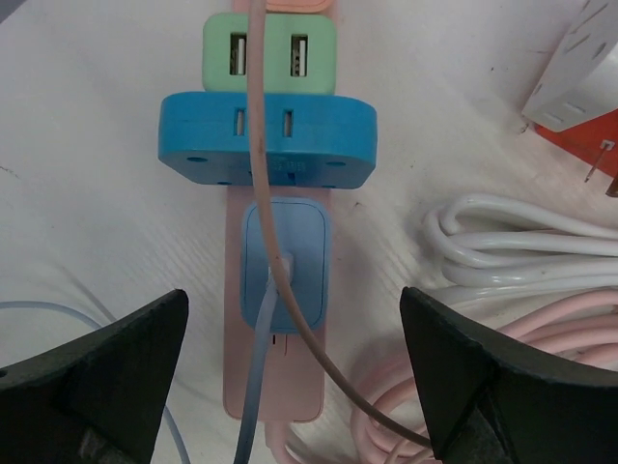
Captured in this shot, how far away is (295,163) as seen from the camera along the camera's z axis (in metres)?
0.111

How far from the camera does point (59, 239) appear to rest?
186 millimetres

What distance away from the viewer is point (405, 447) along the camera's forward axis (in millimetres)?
186

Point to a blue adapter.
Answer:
(271,138)

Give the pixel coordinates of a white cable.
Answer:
(512, 242)

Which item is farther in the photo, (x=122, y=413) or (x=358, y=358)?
(x=358, y=358)

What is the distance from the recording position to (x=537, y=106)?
15.1 cm

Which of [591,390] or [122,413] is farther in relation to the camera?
[122,413]

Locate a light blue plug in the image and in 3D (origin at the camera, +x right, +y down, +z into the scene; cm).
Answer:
(299, 246), at (-0.5, 0.3, 11.8)

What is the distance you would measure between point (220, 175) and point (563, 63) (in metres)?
0.142

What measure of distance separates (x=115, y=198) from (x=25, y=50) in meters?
0.084

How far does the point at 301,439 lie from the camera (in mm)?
189

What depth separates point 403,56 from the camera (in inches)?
7.19

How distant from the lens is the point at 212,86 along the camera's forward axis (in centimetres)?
10.9

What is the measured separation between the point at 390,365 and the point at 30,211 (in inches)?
7.68

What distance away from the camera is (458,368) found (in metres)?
0.093

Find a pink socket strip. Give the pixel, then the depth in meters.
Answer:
[276,386], 0.162 meters

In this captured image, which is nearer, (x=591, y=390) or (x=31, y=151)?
(x=591, y=390)

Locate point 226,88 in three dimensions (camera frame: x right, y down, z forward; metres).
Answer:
(-0.026, -0.043, 0.110)

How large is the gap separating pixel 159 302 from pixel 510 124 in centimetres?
17.7

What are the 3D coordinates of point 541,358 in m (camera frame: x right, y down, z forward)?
(0.050, 0.027, 0.082)

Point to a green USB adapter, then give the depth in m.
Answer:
[267,53], 0.109 m
